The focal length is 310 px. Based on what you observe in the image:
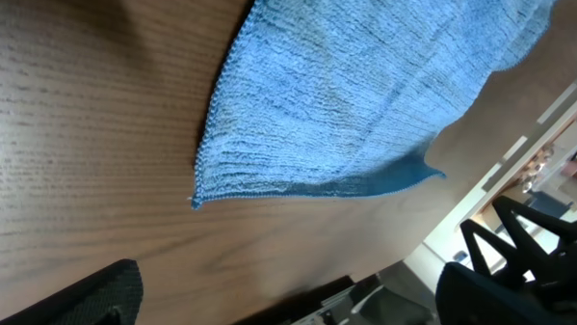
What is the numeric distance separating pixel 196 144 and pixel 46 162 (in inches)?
2.51

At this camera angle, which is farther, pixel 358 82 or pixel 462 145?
pixel 462 145

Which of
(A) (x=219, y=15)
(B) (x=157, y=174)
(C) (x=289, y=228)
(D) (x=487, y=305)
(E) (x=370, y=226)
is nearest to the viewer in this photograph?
(D) (x=487, y=305)

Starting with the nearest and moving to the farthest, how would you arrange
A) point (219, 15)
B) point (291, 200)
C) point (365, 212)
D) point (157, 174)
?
point (219, 15) < point (157, 174) < point (291, 200) < point (365, 212)

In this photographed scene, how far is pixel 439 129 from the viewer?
354 mm

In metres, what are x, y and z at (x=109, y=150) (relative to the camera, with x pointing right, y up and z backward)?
(-0.079, 0.005, -0.136)

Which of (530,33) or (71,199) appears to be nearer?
(71,199)

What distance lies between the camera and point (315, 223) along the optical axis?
0.327m

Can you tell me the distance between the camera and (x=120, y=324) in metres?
0.085

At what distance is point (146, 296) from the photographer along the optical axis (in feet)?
0.754

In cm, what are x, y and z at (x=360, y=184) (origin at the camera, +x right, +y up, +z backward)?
(6.9, -2.1, -30.0)

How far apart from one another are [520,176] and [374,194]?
939mm

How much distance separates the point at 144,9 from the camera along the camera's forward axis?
0.109 m

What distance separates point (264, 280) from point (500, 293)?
0.998 ft

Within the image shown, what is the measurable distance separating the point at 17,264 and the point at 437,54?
0.294 meters

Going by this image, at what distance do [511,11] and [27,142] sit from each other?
0.291 meters

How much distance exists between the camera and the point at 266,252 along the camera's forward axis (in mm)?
302

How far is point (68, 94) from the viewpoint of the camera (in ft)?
0.368

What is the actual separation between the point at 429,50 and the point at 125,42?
205mm

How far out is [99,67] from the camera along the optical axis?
0.112 metres

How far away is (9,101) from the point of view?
4.06 inches

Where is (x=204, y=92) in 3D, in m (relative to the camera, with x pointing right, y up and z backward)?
(-0.039, 0.033, -0.145)

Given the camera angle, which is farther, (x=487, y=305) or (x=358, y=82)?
(x=358, y=82)
